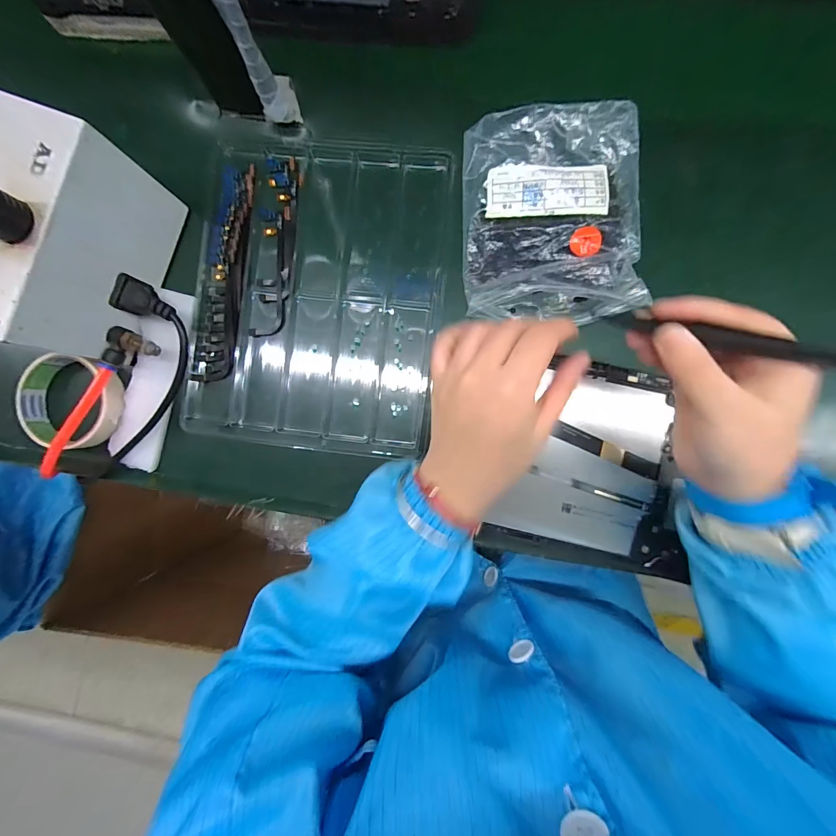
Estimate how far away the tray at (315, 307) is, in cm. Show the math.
Edges: (339, 140), (296, 447)
Actual span ≈ 27.2 cm
Span in pixels = √((339 − 296)² + (447 − 140)²) = 310 px
Focal length ≈ 370 px
Distance from the camera = focal length × actual span ÷ span in pixels = 370 × 27.2 ÷ 310 = 32.5 cm
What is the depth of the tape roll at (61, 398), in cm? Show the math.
Edges: (14, 401), (124, 401)
Actual span ≈ 9.9 cm
Span in pixels = 124 − 14 = 110 px
Distance from the camera = focal length × actual span ÷ span in pixels = 370 × 9.9 ÷ 110 = 33.3 cm
